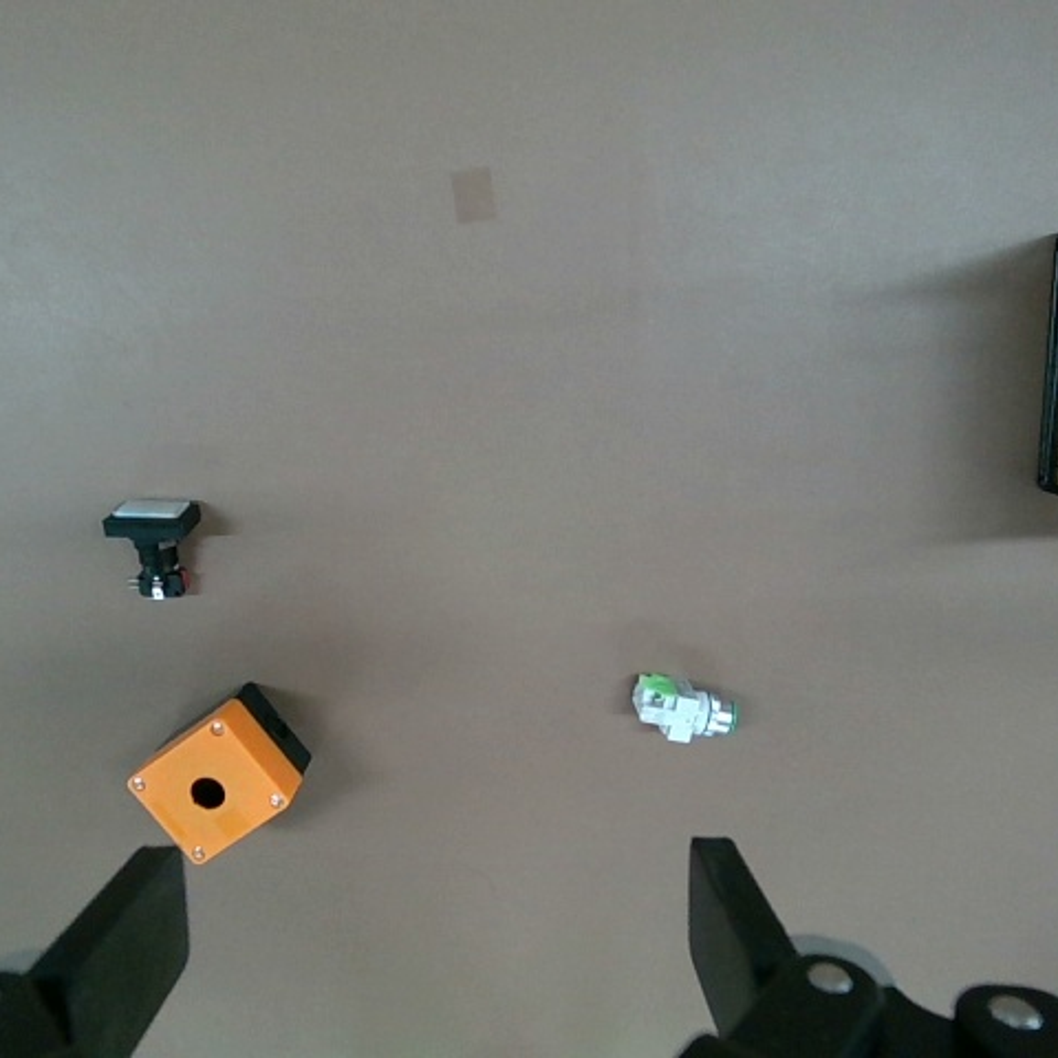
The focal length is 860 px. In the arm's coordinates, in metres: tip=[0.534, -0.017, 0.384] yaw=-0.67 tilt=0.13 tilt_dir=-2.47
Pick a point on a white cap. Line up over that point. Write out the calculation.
White cap: pixel (153, 510)
Where the gripper would land: (498, 501)
Error right in the picture ~ -0.218 m
Error up in the picture ~ 0.000 m
Picture right, in the arm's axes = (cos(yaw), sin(yaw)) = (cos(-0.67), sin(-0.67)) = (0.784, -0.621)
Picture up, in the arm's axes = (-sin(yaw), cos(yaw)) = (0.621, 0.784)
Move = error right * picture right + error up * picture up = -0.218 * (0.784, -0.621) + 0.000 * (0.621, 0.784) = (-0.171, 0.135) m
Target = tip + move = (0.534, -0.017) + (-0.171, 0.135) = (0.363, 0.118) m
Length of the move = sqrt((-0.171)**2 + 0.135**2) = 0.218 m
Lined up already (within 0.02 m)? 0.218 >= 0.02, so no
